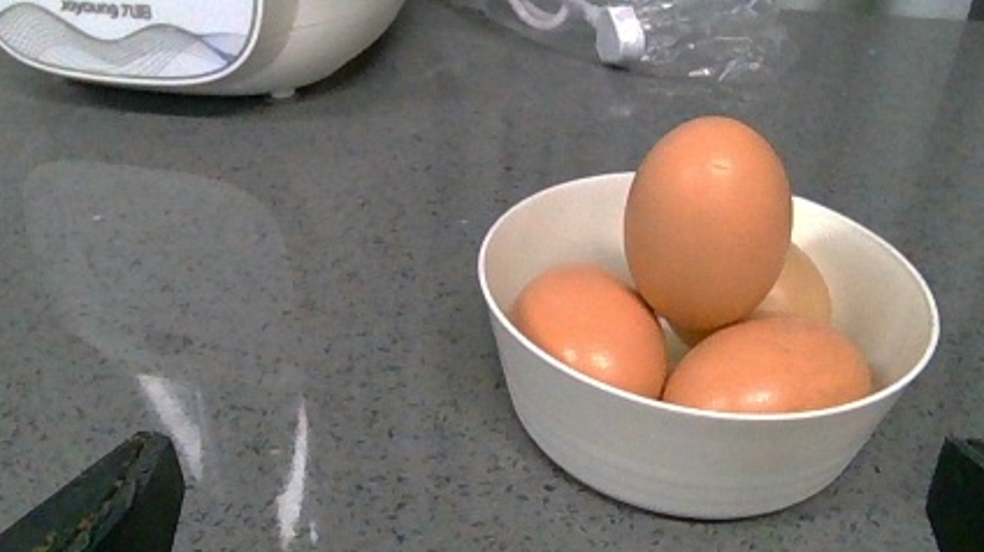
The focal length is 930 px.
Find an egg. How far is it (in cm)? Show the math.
Pixel: (579, 311)
Edges: (527, 284), (666, 363)
Size in pixels = sqrt((666 - 527)^2 + (363 - 284)^2) = 160 px
True size ≈ 4.3 cm
Distance from the camera = focal length * true size / size in pixels = 930 * 4.3 / 160 = 25.0 cm
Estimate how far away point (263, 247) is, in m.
0.345
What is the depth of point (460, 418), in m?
0.264
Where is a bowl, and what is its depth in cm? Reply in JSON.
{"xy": [664, 458], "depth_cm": 21.1}
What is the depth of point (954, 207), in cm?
38.6
